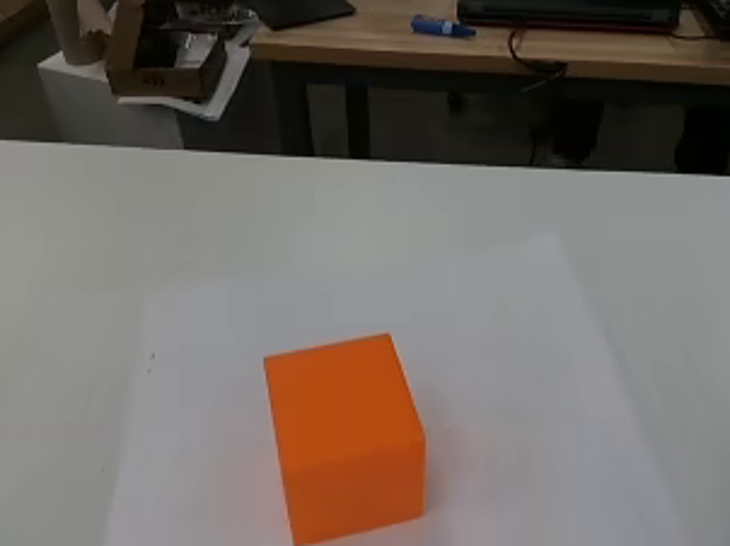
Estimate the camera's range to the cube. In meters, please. I'd estimate 0.42 metres.
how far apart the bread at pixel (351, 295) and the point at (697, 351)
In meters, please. The camera can't see the bread from here.
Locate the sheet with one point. (530, 395)
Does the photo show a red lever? Nope
